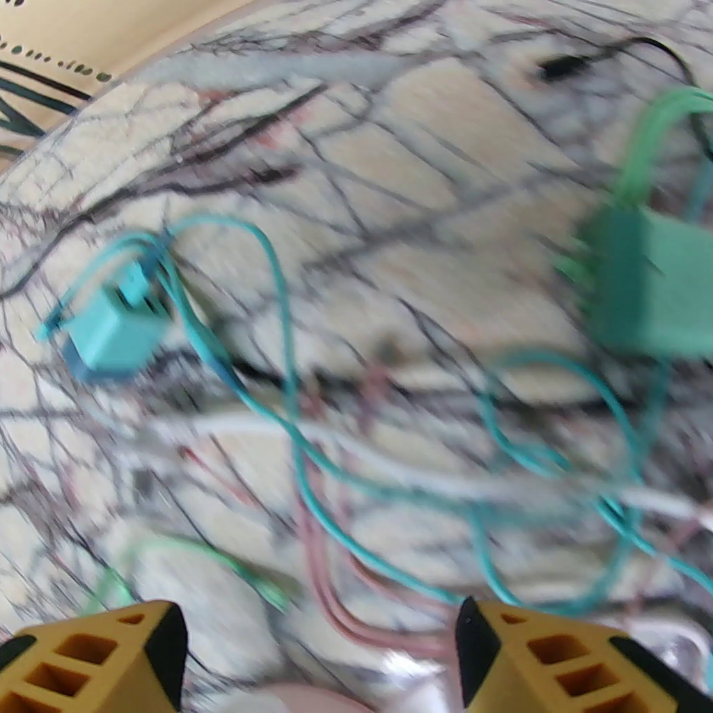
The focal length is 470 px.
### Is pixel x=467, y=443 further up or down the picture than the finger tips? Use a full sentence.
In the picture, pixel x=467, y=443 appears further up.

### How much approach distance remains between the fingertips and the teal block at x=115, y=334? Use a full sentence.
The fingertips would draw even with the teal block at x=115, y=334 after a forward move of 12.3 centimetres.

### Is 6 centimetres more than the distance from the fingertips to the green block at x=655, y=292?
no

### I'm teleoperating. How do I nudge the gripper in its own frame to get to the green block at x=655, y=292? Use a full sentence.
The hand-frame displacement from the fingertips to the green block at x=655, y=292 is 9.1 centimetres to the right, 5.3 centimetres up and 4.6 centimetres forward.

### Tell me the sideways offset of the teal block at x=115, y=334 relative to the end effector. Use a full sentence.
The side-to-side move that centers the gripper on the teal block at x=115, y=334 is 9.8 centimetres to the left.

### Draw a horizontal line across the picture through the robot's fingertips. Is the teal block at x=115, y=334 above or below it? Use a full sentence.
In the picture, the teal block at x=115, y=334 is above the robot's fingertips.

